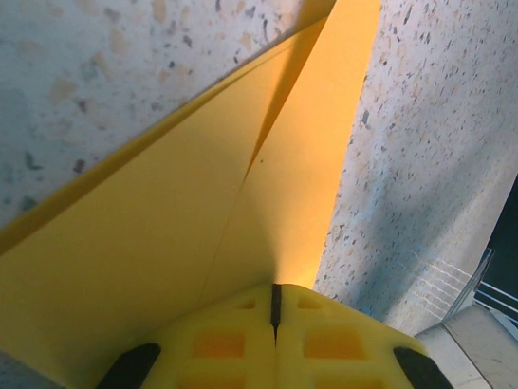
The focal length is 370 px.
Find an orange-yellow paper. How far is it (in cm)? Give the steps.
Pixel: (212, 207)
Edge pixels: (25, 363), (359, 90)
Size in the image = √((359 − 25)² + (363 − 90)²) = 431 px
True size ≈ 7.9 cm
Depth = focal length × true size / size in the image = 370 × 7.9 / 431 = 6.8 cm
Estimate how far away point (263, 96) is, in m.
0.065
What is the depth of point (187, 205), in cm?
6.1
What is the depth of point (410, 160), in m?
0.138
